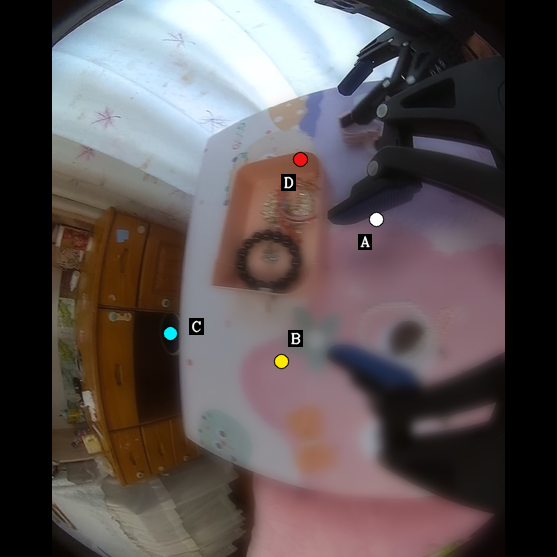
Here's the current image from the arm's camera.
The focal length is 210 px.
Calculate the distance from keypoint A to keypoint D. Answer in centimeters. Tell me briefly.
Somewhere around 12.1 cm.
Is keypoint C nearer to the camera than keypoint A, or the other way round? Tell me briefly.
Going with keypoint A.
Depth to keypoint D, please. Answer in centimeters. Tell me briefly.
I'd estimate 24.0 cm.
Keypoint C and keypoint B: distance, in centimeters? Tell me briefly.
They're about 99.1 cm apart.
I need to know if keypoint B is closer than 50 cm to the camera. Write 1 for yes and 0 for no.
1
